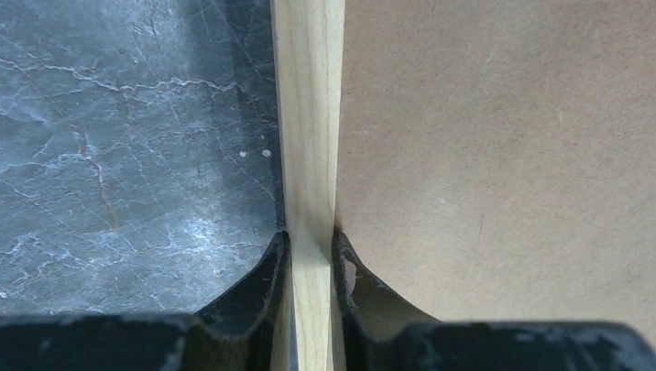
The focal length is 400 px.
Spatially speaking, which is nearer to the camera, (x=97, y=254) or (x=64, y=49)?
(x=64, y=49)

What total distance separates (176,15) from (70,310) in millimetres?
138

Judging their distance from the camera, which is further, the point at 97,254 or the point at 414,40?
the point at 97,254

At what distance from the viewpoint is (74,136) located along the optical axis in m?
0.110

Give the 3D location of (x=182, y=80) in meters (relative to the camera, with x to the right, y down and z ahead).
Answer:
(-0.039, -0.028, 0.105)

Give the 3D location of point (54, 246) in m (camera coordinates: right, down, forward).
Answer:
(-0.098, 0.022, 0.137)

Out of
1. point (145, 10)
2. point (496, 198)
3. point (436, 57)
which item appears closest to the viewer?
point (145, 10)

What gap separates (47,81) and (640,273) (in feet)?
0.945

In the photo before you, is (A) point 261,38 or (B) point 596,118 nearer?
(A) point 261,38

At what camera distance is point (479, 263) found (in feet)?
0.609

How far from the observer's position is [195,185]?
13.0cm

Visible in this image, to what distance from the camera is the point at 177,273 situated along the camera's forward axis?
0.521ft

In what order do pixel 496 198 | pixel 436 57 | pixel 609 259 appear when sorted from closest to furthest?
pixel 436 57, pixel 496 198, pixel 609 259

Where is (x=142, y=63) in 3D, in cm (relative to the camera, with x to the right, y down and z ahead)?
(-4.7, -3.1, 10.0)

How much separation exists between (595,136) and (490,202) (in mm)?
43

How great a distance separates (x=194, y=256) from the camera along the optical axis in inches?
6.05

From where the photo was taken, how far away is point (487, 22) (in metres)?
0.108

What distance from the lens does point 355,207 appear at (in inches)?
5.77

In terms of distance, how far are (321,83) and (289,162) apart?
0.092ft

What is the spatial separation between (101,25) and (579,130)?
153 mm

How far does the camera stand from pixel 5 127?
4.09 inches

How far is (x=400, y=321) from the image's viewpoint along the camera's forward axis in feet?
0.231

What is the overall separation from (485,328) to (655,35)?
0.447ft
